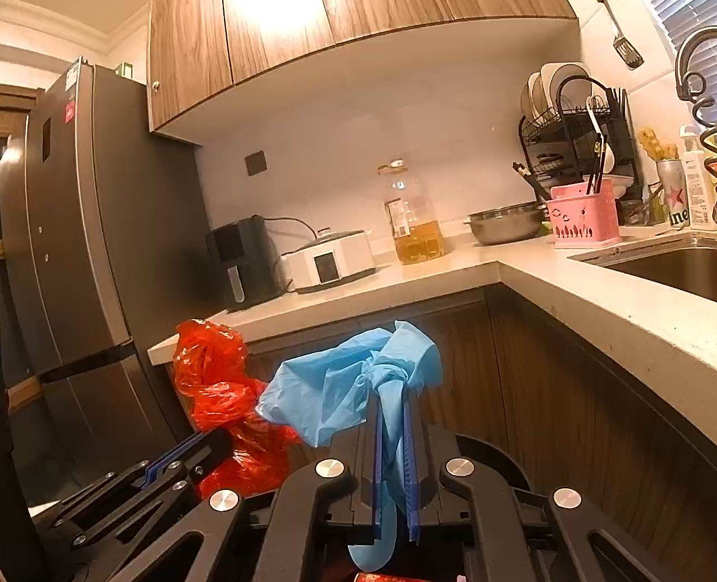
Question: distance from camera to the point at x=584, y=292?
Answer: about 32.1 centimetres

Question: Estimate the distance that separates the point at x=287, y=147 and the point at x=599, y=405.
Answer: about 135.3 centimetres

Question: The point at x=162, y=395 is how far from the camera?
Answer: about 89.1 centimetres

